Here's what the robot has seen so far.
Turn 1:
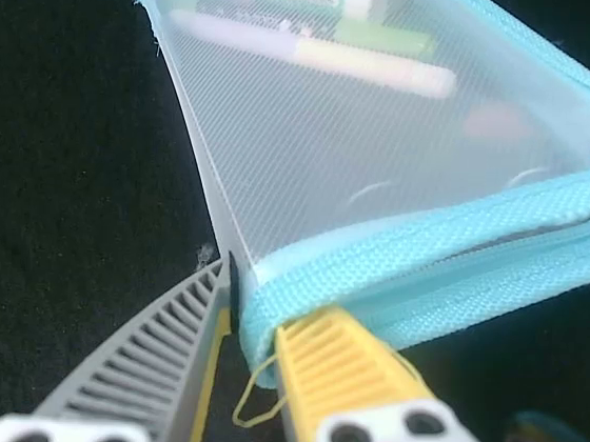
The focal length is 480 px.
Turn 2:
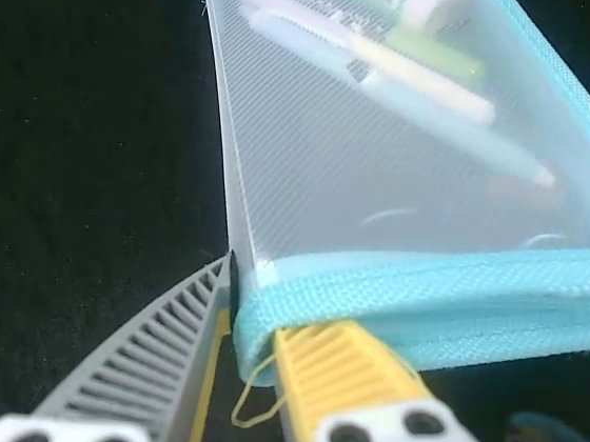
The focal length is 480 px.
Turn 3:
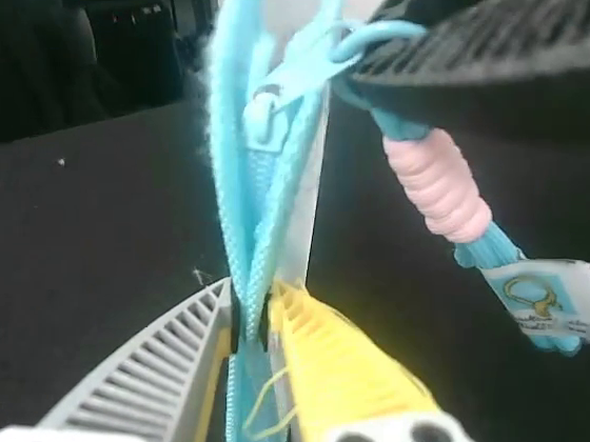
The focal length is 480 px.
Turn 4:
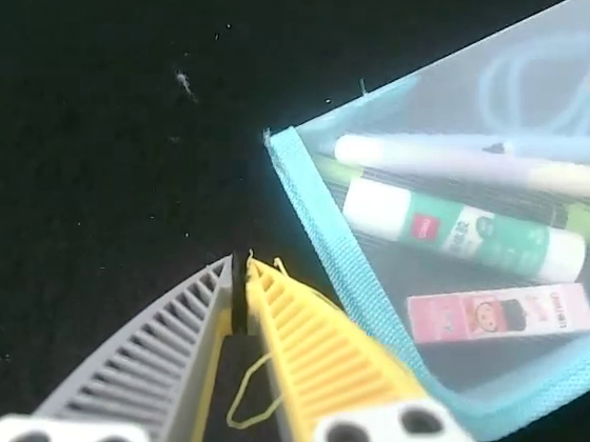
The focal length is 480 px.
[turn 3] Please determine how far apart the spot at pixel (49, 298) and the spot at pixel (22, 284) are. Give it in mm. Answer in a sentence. The actual distance between the spot at pixel (49, 298) and the spot at pixel (22, 284) is close to 29 mm.
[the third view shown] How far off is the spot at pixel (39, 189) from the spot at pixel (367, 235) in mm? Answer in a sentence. The spot at pixel (367, 235) and the spot at pixel (39, 189) sit about 297 mm from each other.
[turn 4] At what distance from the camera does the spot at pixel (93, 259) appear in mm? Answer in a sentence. Looking through the camera, the spot at pixel (93, 259) is about 207 mm away.
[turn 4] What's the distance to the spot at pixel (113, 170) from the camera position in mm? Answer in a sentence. Looking through the camera, the spot at pixel (113, 170) is about 228 mm away.
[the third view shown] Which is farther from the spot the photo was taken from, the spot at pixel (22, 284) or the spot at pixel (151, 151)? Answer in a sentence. Of the spot at pixel (22, 284) and the spot at pixel (151, 151), the more remote from the camera is the spot at pixel (151, 151).
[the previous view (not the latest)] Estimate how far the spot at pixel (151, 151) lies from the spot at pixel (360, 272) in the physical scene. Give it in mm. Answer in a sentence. The distance from the spot at pixel (360, 272) to the spot at pixel (151, 151) is 246 mm.
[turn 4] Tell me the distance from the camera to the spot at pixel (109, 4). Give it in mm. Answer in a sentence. The range from the camera to the spot at pixel (109, 4) is 289 mm.
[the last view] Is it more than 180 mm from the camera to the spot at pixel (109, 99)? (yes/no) Yes.
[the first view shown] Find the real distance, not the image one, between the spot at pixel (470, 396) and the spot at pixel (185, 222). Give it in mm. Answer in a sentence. As the crow flies, the spot at pixel (470, 396) to the spot at pixel (185, 222) is 181 mm.
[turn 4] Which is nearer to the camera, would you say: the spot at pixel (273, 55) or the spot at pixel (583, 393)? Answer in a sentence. Of the two, the spot at pixel (273, 55) and the spot at pixel (583, 393), the one nearest the camera is the spot at pixel (583, 393).
